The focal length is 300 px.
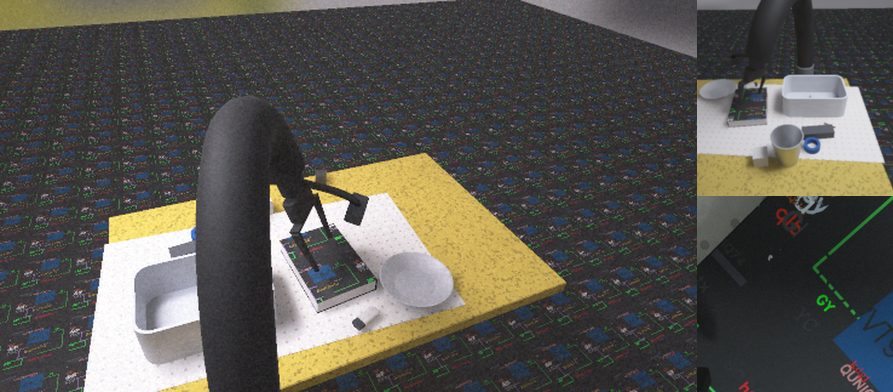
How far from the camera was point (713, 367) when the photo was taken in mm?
147

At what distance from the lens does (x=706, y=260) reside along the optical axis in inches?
5.39

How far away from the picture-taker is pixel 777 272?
135mm

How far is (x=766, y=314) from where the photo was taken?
0.456 ft

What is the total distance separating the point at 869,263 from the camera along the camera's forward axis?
0.130m

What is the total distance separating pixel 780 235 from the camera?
13.2cm

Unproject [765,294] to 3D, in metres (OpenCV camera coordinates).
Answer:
(-0.014, 0.000, 0.137)

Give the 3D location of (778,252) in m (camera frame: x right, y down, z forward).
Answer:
(-0.007, -0.018, 0.133)

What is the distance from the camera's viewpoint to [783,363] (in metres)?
0.143

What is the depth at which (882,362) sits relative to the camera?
0.454 ft

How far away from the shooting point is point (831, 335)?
5.44 inches
